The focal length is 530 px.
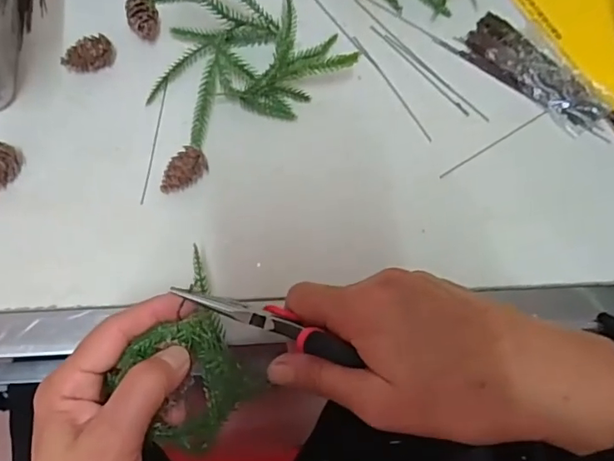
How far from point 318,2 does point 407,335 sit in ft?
0.975

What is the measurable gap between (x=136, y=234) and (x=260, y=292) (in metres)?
0.093

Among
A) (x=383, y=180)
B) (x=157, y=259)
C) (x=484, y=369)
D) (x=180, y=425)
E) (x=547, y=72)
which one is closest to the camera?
(x=484, y=369)

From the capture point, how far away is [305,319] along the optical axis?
0.264 m

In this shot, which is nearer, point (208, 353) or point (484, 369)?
point (484, 369)

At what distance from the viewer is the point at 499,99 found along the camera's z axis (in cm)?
42.4

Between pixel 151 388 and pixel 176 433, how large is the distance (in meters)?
0.043

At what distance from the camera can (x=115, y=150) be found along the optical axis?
0.356 m

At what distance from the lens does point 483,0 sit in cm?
45.3

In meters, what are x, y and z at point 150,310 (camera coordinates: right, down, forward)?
(-0.079, 0.040, 0.252)

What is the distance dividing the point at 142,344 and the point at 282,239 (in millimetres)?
132

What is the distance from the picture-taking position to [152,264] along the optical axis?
0.337 meters

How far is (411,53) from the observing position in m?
0.427

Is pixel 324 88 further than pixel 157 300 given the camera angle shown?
Yes

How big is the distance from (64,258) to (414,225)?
238mm

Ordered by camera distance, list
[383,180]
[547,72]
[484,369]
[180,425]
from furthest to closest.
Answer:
[547,72], [383,180], [180,425], [484,369]

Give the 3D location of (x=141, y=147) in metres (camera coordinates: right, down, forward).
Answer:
(-0.118, -0.059, 0.360)

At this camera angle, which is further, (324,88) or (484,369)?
(324,88)

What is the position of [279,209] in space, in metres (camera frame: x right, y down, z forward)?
(-0.021, -0.014, 0.362)

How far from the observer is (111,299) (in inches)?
12.77

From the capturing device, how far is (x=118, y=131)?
14.20 inches

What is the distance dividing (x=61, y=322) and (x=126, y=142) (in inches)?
5.25

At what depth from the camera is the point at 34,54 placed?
366mm
